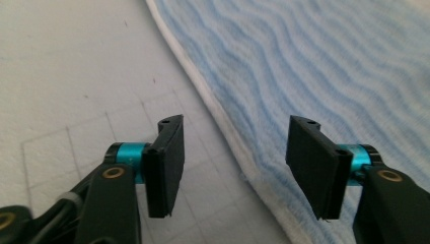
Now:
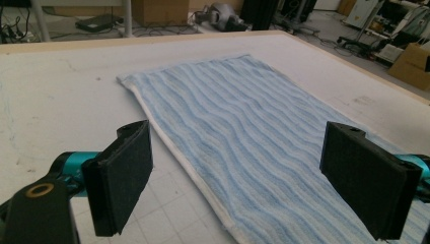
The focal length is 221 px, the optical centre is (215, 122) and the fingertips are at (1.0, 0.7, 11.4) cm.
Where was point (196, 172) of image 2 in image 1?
[211, 93]
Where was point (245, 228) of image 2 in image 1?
[276, 181]
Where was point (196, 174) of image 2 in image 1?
[211, 96]
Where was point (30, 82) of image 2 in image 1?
out of view
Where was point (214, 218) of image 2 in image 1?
[231, 161]
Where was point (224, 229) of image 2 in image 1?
[244, 179]
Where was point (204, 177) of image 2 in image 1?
[222, 101]
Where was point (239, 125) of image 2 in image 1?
[284, 32]
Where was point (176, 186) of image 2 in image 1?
[182, 111]
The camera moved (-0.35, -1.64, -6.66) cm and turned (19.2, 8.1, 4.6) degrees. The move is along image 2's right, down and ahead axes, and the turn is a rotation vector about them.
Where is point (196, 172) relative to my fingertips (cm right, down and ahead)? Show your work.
Match in image 1: (211, 93)
Lens distortion: small
Without the rotation = (211, 93) rotated by (-19.2, -8.1, -4.6) degrees = (180, 170)
Shift in x = 180 - 196 = -16 px
Pixels from centre = 180 - 215 = -35 px
Depth = (focal length × move right - pixels from centre × move ahead) / shift = (221 × (-0.35) - (-35) × (-6.66)) / (-16) = (-77.35 - 233.1) / (-16) = -310.45 / (-16) = 19.4 cm
Right of the camera = (x - centre x) × depth / focal length = (196 - 215) × 19.4 / 221 = -1.7 cm
Down from the camera = (y - centre y) × depth / focal length = (172 - 122) × 19.4 / 221 = 4.4 cm
Offset = (right, down, depth) - fingertips = (-1.7, 4.4, 19.4) - (1.0, 0.7, 11.4) = (-2.7, 3.7, 8.0) cm
If I closed now, would that point be between the fingertips? no
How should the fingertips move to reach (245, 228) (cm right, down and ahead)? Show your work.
Match in image 1: (276, 181)
Lens distortion: small
Without the rotation = (276, 181) rotated by (-19.2, -8.1, -4.6) degrees = (258, 263)
Shift in y = 263 - 228 = 35 px
Pixels from centre = 263 - 122 = 141 px
Depth = (focal length × move down - pixels from centre × move ahead) / shift = (221 × (-1.64) - 141 × (-6.66)) / 35 = (-362.44 - (-939.06)) / 35 = 576.62 / 35 = 16.5 cm
Right of the camera = (x - centre x) × depth / focal length = (245 - 215) × 16.5 / 221 = 2.2 cm
Down from the camera = (y - centre y) × depth / focal length = (228 - 122) × 16.5 / 221 = 7.9 cm
Offset = (right, down, depth) - fingertips = (2.2, 7.9, 16.5) - (1.0, 0.7, 11.4) = (1.2, 7.2, 5.1) cm
If I closed now, would that point be between the fingertips? no
